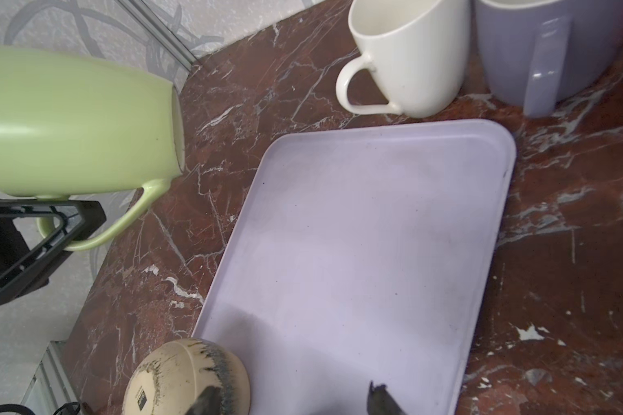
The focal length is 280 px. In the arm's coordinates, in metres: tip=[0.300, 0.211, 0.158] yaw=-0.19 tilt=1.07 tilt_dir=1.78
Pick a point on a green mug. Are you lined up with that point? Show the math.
Green mug: at (65, 125)
Going straight down, the gripper lands at: (401, 394)
Error right in the picture ≈ -0.097 m
Error up in the picture ≈ 0.123 m
Picture right, in the arm's axes = (cos(yaw), sin(yaw)) = (cos(-0.19), sin(-0.19)) = (0.982, -0.189)
Picture up, in the arm's axes = (-sin(yaw), cos(yaw)) = (0.189, 0.982)
Move = error right * picture right + error up * picture up = -0.097 * (0.982, -0.189) + 0.123 * (0.189, 0.982) = (-0.072, 0.139) m
New position = tip + move = (0.300, 0.211) + (-0.072, 0.139) = (0.228, 0.350) m
Length of the move = sqrt((-0.072)^2 + 0.139^2) = 0.157 m
Lined up (within 0.02 m)? 0.157 >= 0.02, so no
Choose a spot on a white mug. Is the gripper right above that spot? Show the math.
White mug: at (410, 31)
Going straight down, the gripper lands at: (401, 394)
Error right in the picture ≈ 0.070 m
Error up in the picture ≈ 0.202 m
Picture right, in the arm's axes = (cos(yaw), sin(yaw)) = (cos(-0.19), sin(-0.19)) = (0.982, -0.189)
Picture up, in the arm's axes = (-sin(yaw), cos(yaw)) = (0.189, 0.982)
Move = error right * picture right + error up * picture up = 0.070 * (0.982, -0.189) + 0.202 * (0.189, 0.982) = (0.107, 0.185) m
New position = tip + move = (0.300, 0.211) + (0.107, 0.185) = (0.407, 0.396) m
Length of the move = sqrt(0.107^2 + 0.185^2) = 0.214 m
Lined up (within 0.02 m)? 0.214 >= 0.02, so no
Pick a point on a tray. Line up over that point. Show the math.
Tray: at (345, 296)
Going straight down, the gripper lands at: (401, 394)
Error right in the picture ≈ -0.036 m
Error up in the picture ≈ 0.075 m
Picture right, in the arm's axes = (cos(yaw), sin(yaw)) = (cos(-0.19), sin(-0.19)) = (0.982, -0.189)
Picture up, in the arm's axes = (-sin(yaw), cos(yaw)) = (0.189, 0.982)
Move = error right * picture right + error up * picture up = -0.036 * (0.982, -0.189) + 0.075 * (0.189, 0.982) = (-0.021, 0.080) m
New position = tip + move = (0.300, 0.211) + (-0.021, 0.080) = (0.279, 0.291) m
Length of the move = sqrt((-0.021)^2 + 0.080^2) = 0.083 m
Lined up before moving (within 0.02 m)? 0.083 >= 0.02, so no
